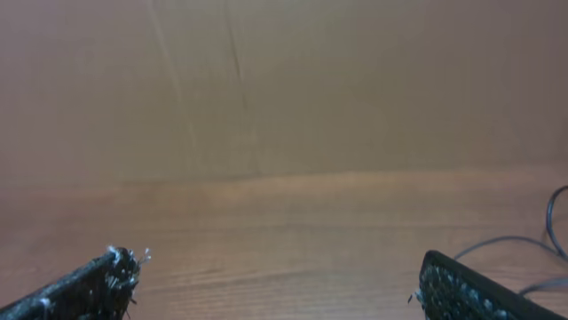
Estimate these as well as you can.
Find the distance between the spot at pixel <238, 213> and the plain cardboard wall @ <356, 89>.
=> 34.1 cm
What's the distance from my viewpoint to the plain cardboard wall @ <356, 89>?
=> Around 55.3 cm.
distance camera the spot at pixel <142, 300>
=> It's roughly 45.8 cm from the lens.
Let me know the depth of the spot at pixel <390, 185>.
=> 59.6 cm.
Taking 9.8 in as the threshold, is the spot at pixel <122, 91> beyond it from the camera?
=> Yes
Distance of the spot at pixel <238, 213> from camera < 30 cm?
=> No
